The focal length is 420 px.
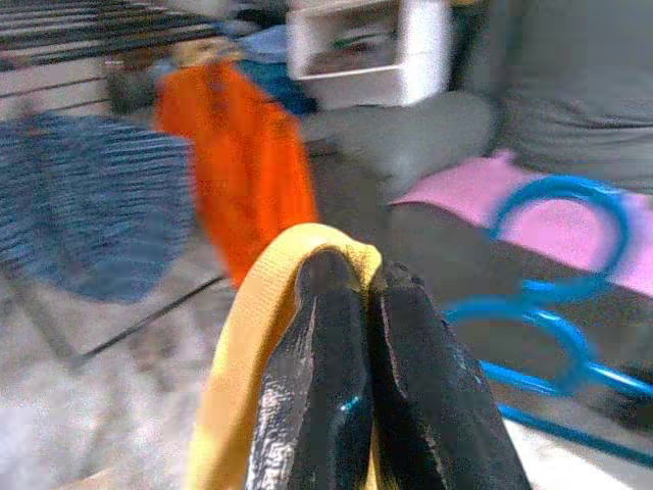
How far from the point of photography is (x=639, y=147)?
939 mm

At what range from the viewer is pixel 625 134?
37.41 inches

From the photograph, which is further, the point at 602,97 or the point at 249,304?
the point at 602,97

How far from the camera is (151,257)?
2.497ft

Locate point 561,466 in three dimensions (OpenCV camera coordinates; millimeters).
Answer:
(469, 449, 813)

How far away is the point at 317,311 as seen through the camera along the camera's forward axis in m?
0.069

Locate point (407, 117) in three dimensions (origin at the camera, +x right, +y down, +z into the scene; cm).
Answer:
(19.9, -31.5, 102.9)

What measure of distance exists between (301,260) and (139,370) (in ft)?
3.525

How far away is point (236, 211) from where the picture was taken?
3.104 ft

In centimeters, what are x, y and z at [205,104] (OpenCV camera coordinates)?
(-26.4, -29.7, 87.5)

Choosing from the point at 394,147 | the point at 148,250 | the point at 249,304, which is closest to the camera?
the point at 249,304

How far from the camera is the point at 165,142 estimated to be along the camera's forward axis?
0.677 metres

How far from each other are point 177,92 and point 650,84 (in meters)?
1.038

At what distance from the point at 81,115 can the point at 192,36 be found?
0.900 feet

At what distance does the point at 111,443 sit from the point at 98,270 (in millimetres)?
417

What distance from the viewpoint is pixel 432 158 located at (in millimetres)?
985

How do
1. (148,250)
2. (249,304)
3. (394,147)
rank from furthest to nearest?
(394,147) > (148,250) > (249,304)

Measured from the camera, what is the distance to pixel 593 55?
0.940 m

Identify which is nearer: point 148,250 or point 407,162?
point 148,250

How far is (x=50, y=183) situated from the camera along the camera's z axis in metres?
0.644

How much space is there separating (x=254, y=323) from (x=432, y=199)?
80.5cm

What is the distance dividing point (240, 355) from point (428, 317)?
2.06 inches

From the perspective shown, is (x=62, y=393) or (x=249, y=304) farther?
(x=62, y=393)
